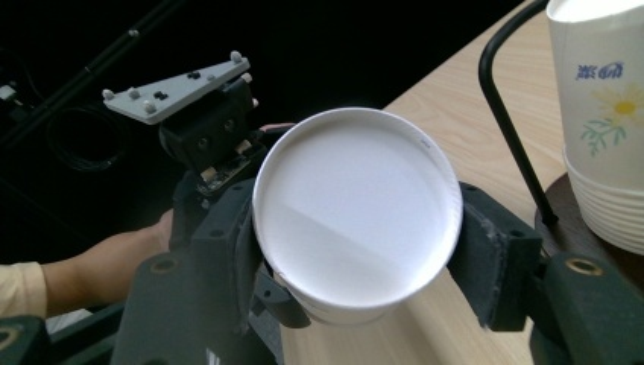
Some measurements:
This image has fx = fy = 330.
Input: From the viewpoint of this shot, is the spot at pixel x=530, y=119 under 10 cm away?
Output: No.
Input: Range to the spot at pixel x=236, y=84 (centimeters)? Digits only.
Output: 18.5
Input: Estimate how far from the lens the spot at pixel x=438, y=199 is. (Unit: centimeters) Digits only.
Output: 8.5
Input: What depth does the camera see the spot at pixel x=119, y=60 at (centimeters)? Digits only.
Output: 85.0
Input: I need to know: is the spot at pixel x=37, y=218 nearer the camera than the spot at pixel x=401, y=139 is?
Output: No.
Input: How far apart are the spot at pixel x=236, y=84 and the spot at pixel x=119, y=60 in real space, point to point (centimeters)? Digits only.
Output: 86.0
